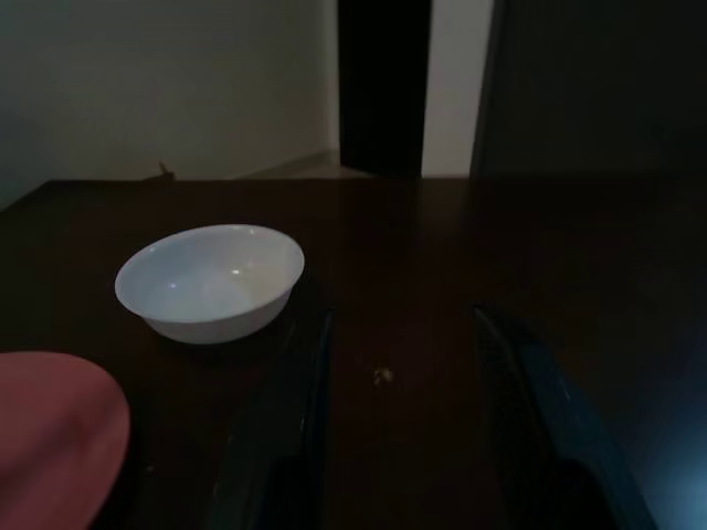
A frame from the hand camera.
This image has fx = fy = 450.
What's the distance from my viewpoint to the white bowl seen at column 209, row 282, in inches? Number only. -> 15.7
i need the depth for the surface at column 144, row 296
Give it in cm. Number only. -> 35.3
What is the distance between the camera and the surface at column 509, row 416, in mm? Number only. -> 79
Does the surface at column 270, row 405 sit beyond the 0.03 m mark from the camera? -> Yes.
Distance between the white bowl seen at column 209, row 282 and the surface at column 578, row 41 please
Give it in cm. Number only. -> 79.6
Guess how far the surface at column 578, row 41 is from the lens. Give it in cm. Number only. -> 81.1
